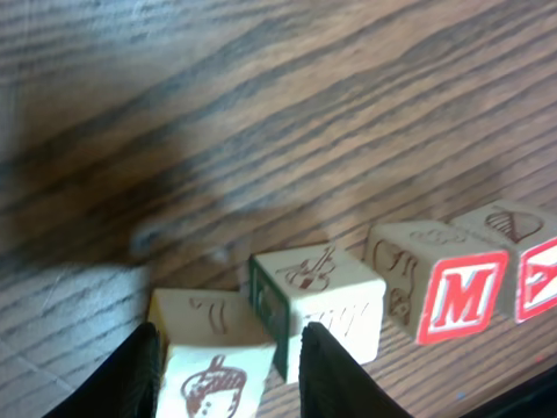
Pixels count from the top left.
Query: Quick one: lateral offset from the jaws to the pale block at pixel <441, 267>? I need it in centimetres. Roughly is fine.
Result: Right by 6 cm
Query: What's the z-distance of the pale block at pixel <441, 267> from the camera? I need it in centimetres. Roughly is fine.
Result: 11 cm
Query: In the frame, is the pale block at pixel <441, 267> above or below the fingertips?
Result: Above
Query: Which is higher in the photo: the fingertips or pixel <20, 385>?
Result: The fingertips
